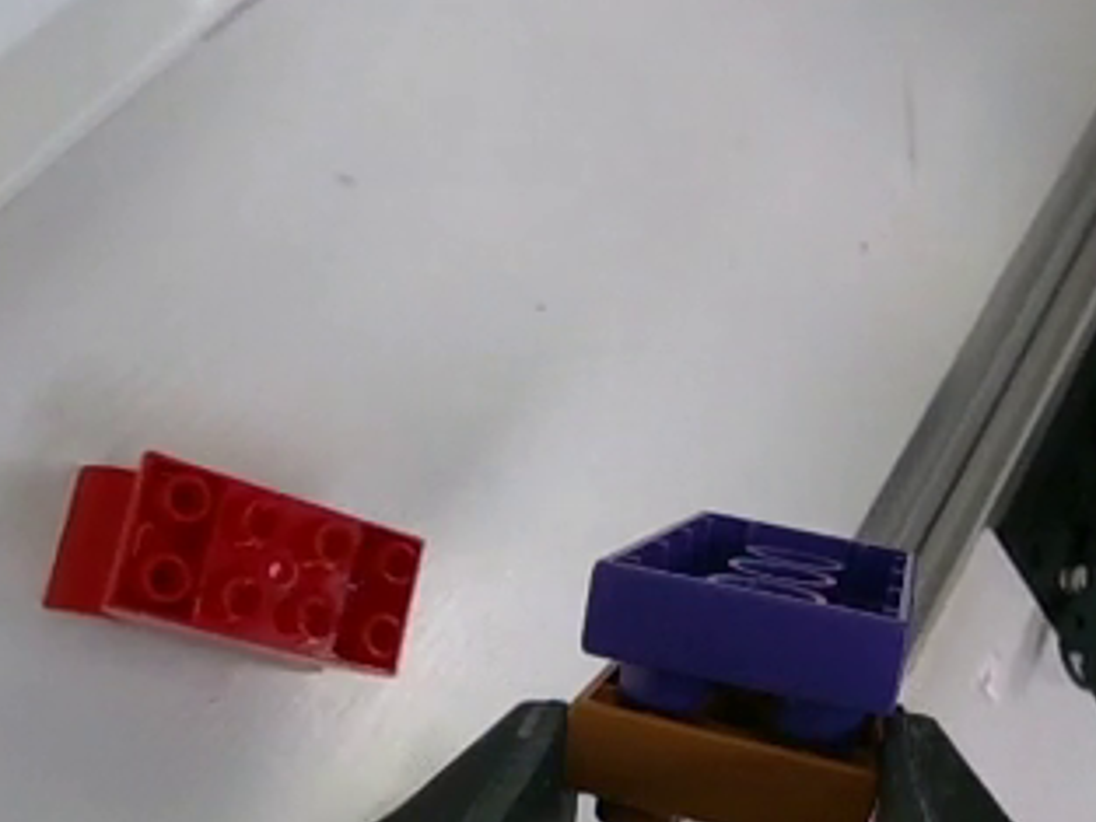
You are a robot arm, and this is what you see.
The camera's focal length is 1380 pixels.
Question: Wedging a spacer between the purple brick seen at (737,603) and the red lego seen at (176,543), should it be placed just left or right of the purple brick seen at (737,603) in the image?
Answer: Left.

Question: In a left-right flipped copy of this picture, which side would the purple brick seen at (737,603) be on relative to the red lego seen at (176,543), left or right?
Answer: Left.

